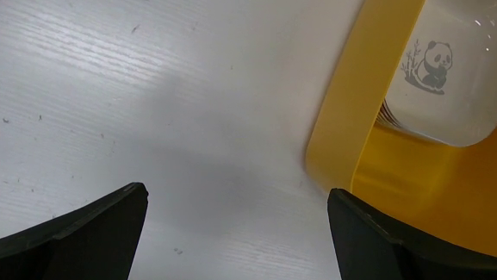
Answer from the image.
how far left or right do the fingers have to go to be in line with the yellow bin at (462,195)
right 23.8 cm

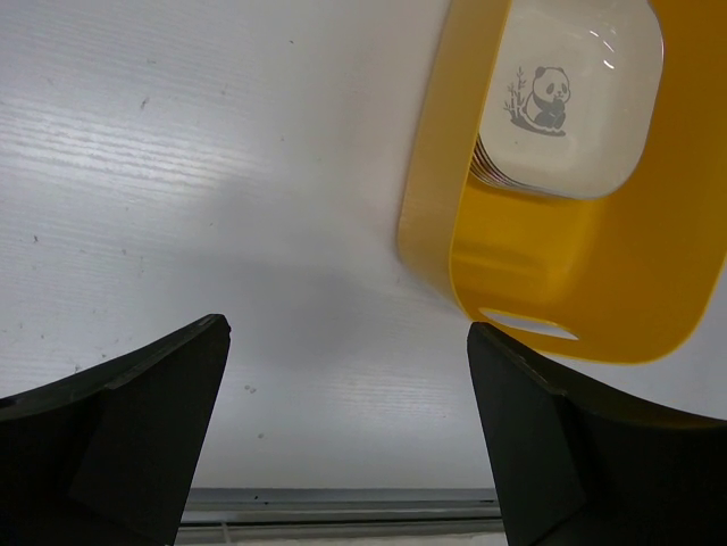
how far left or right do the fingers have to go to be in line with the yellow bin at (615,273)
right 21.2 cm

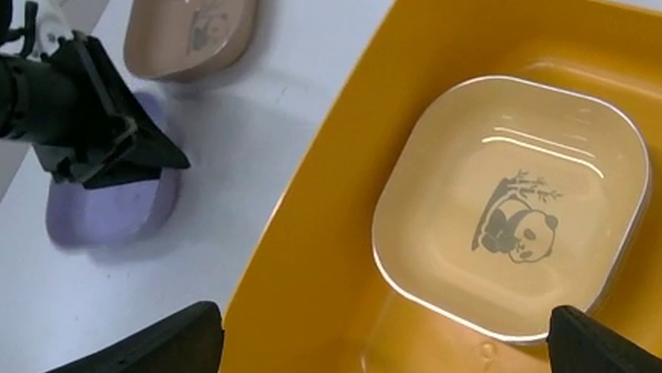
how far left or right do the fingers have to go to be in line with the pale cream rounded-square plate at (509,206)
right 6.7 cm

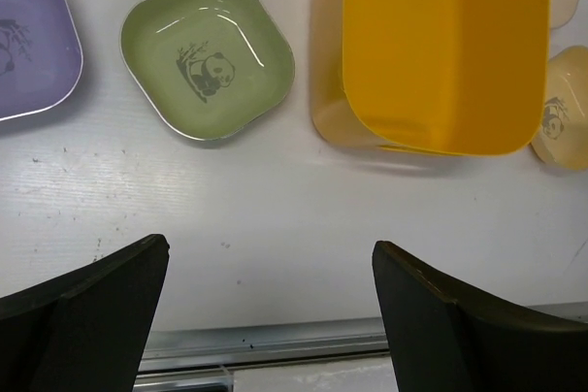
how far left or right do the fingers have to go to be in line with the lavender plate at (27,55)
left 22.6 cm

